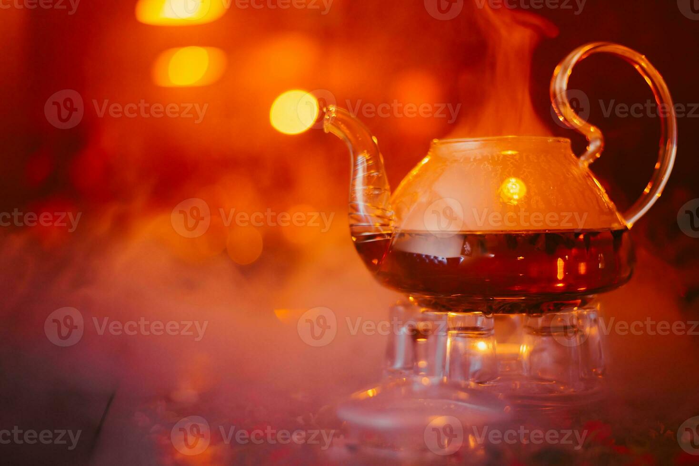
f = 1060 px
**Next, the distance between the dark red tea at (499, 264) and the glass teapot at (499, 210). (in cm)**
3.0 centimetres.

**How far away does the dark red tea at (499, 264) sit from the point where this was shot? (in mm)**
561 millimetres.

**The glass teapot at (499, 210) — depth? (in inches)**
22.4 inches.

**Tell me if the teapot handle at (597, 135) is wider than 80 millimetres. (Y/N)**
N.

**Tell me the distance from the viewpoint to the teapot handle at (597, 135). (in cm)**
60.5 centimetres.

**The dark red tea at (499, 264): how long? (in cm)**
14.3 centimetres.

